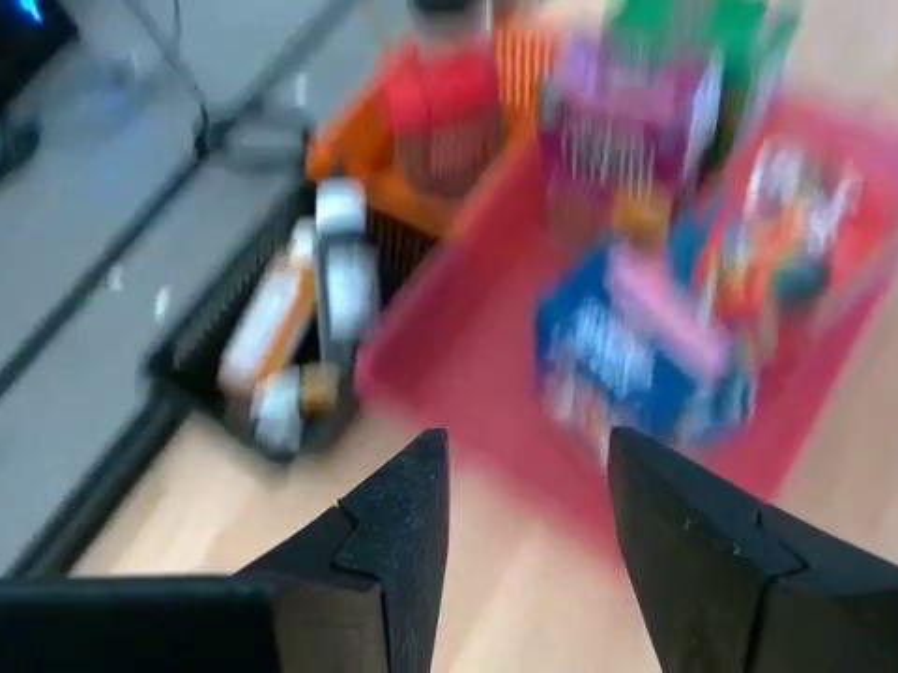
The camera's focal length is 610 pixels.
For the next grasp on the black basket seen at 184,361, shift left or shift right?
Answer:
For the black basket seen at 184,361, it's left.
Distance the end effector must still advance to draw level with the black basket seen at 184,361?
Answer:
Still 214 millimetres.
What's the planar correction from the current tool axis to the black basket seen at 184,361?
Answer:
Move the gripper 169 millimetres to the left and 69 millimetres down.
